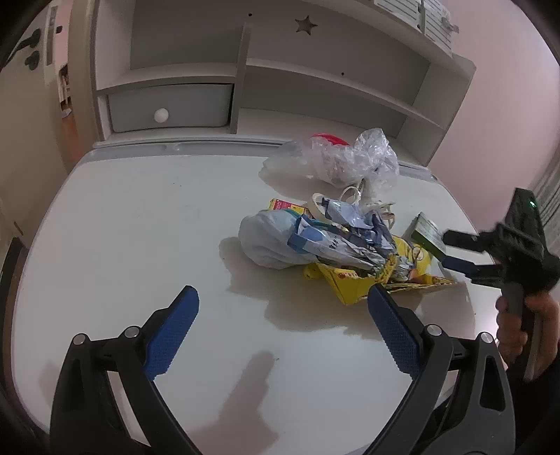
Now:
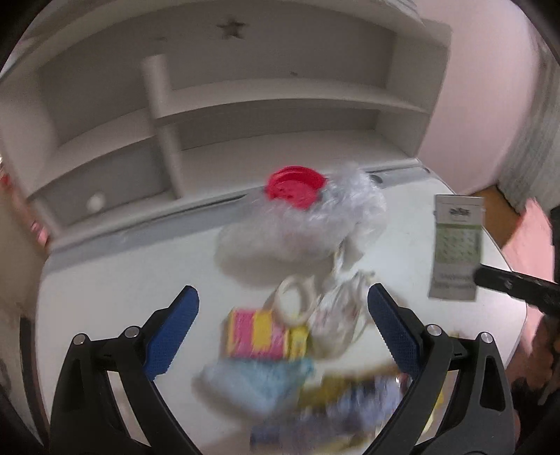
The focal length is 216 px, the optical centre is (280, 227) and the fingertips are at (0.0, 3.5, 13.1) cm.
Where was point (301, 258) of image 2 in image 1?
[331, 180]
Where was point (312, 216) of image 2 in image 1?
[345, 150]
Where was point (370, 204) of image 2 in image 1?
[387, 159]
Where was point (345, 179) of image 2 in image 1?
[372, 139]
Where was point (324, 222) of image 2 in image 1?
[353, 155]
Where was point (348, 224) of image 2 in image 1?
[370, 164]
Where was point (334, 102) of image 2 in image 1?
[371, 97]
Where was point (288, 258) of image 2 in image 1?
[321, 178]
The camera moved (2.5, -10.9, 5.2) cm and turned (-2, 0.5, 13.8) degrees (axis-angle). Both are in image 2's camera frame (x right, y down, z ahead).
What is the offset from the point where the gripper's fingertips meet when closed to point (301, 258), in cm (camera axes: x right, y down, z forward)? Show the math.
Same point in image 1: (331, 180)
Lens distortion: small
Without the rotation = (331, 180) rotated by (2, -0.5, -13.8) degrees = (316, 161)
Disparity in y = 161 - 258 = -97 px
Pixels from centre = 161 - 227 = -66 px
Depth = (focal length * move down - pixels from centre * move ahead) / disparity = (216 * (-10.9) - (-66) * 5.2) / (-97) = (-2354.4 - (-343.2)) / (-97) = -2011.2 / (-97) = 20.7 cm
Right of the camera = (x - centre x) * depth / focal length = (301 - 280) * 20.7 / 216 = 2.0 cm
Down from the camera = (y - centre y) * depth / focal length = (258 - 227) * 20.7 / 216 = 3.0 cm
Offset = (right, down, depth) - fingertips = (2.0, 3.0, 20.7) - (0.0, 3.5, 13.1) = (2.0, -0.5, 7.6) cm
Between the fingers? no
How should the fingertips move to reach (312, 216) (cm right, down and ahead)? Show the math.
Same point in image 1: (345, 150)
Lens distortion: too large to triangulate
Depth by eye ≈ 19.0 cm
Right of the camera = (x - centre x) * depth / focal length = (312 - 280) * 19.0 / 216 = 2.8 cm
Down from the camera = (y - centre y) * depth / focal length = (216 - 227) * 19.0 / 216 = -1.0 cm
Offset = (right, down, depth) - fingertips = (2.8, -1.0, 19.0) - (0.0, 3.5, 13.1) = (2.8, -4.5, 5.9) cm
Between the fingers? no
